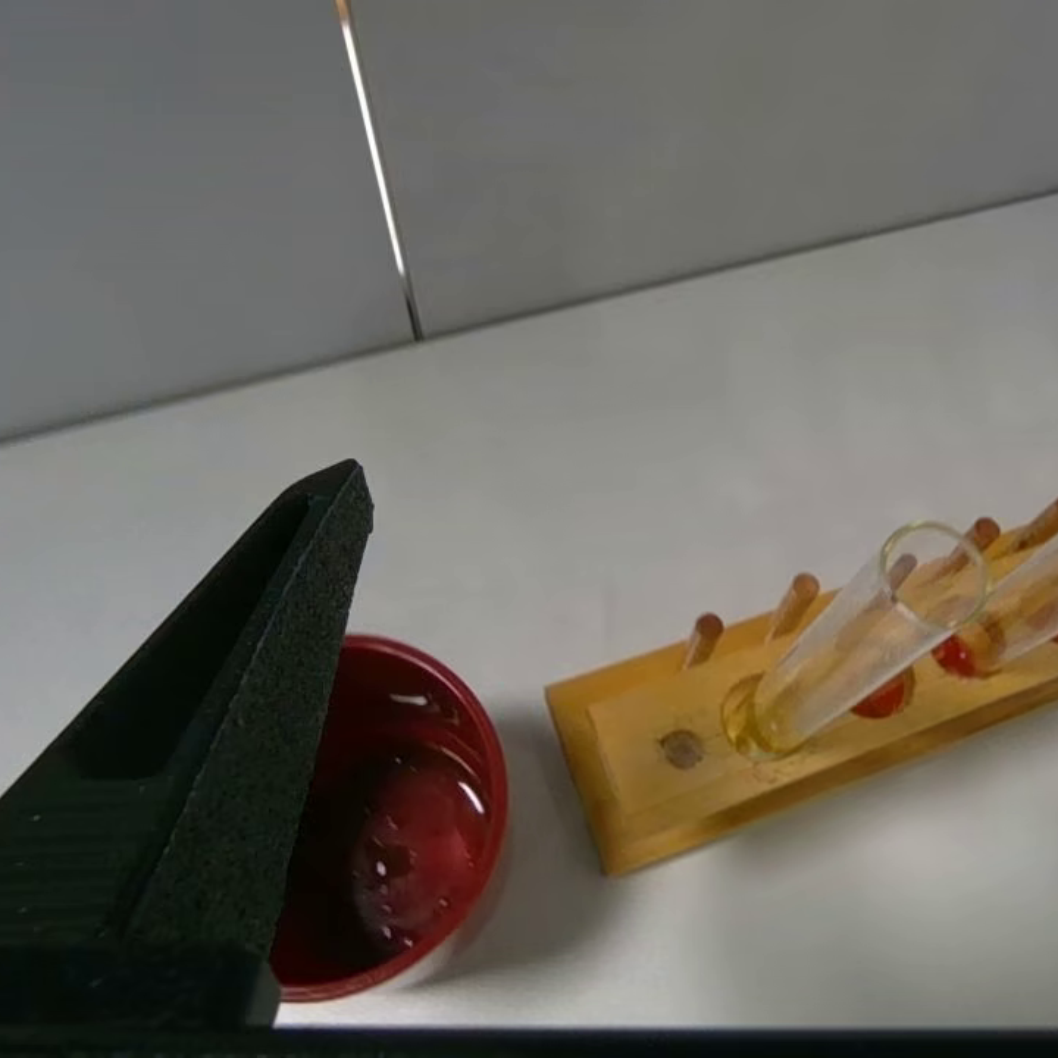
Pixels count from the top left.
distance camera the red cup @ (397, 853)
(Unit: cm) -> Close to 28.9 cm.
